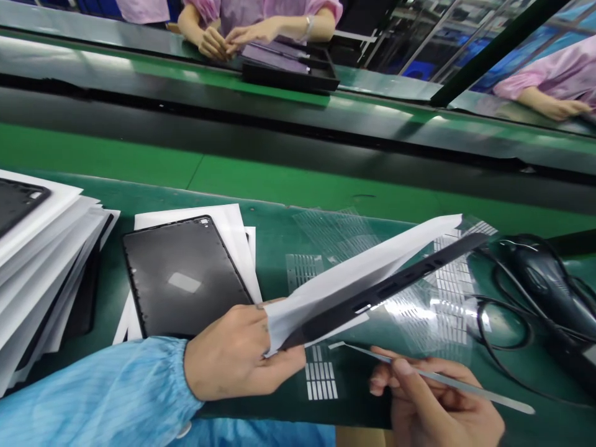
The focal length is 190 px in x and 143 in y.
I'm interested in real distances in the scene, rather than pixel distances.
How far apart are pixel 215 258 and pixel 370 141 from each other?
52.6 centimetres

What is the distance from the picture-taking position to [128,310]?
17.9cm

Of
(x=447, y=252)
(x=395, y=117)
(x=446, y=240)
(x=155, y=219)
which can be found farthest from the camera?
(x=395, y=117)

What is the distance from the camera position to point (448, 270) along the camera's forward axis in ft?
1.210

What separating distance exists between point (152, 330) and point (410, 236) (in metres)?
0.270

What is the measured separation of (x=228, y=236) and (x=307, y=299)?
20.5 cm

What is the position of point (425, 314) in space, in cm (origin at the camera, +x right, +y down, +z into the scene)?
(17.0, 16.7, 31.1)

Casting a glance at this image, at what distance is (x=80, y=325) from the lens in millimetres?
154

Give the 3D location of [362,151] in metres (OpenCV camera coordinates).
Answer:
(0.150, -0.233, 0.530)

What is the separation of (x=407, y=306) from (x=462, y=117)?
0.881m

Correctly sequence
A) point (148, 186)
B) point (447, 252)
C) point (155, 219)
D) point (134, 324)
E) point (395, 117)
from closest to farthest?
point (447, 252) → point (134, 324) → point (155, 219) → point (148, 186) → point (395, 117)

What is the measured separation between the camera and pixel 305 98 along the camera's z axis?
0.630m

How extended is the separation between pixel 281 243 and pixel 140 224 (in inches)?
8.16

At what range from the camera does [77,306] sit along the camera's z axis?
160 mm

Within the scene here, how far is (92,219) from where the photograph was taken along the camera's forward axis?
0.545ft

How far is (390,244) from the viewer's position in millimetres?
130

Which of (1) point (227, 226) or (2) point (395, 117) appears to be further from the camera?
(2) point (395, 117)

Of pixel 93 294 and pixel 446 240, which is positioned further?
pixel 446 240

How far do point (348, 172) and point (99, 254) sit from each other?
0.539 metres

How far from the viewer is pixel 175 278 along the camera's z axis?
8.25 inches

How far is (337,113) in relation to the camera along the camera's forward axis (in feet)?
2.257

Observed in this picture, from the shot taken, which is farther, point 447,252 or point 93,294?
point 93,294

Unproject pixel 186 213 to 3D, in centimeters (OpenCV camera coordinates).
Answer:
(-16.3, -2.1, 25.5)
